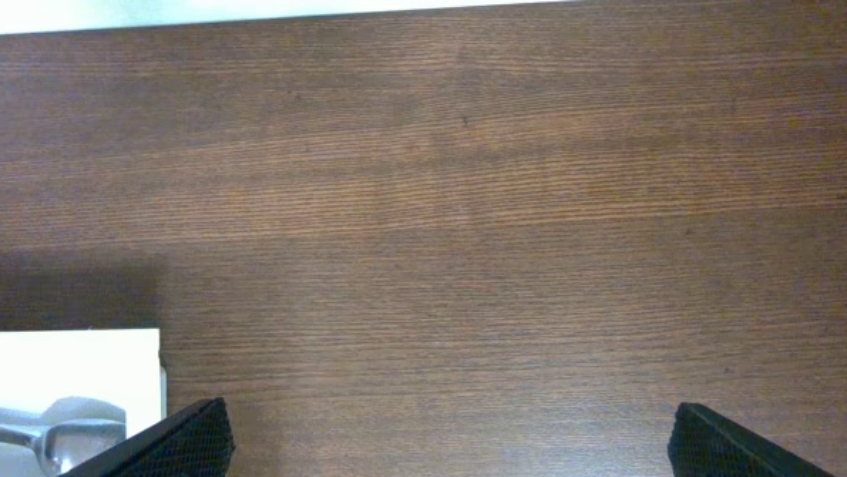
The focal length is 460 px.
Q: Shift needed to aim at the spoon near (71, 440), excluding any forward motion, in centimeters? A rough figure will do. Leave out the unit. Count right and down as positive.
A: (-23, 15)
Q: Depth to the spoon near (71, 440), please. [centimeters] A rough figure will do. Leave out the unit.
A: 28
